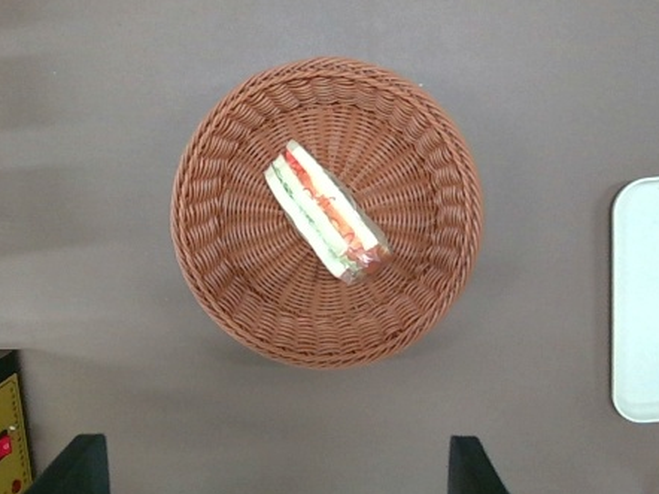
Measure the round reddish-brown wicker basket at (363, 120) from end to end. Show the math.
True size: about 29.2 cm
Edges: (218, 322), (436, 104)
Size in pixels = sqrt((436 - 218)^2 + (322 - 104)^2) = 308 px
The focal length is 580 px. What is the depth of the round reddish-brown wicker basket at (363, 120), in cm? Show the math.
Distance = focal length * true size / size in pixels = 580 * 29.2 / 308 = 55.0 cm
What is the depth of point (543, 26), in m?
0.562
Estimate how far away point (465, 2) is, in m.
0.559
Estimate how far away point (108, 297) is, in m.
0.621
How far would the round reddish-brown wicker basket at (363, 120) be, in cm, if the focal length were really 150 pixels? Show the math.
Distance = focal length * true size / size in pixels = 150 * 29.2 / 308 = 14.2 cm
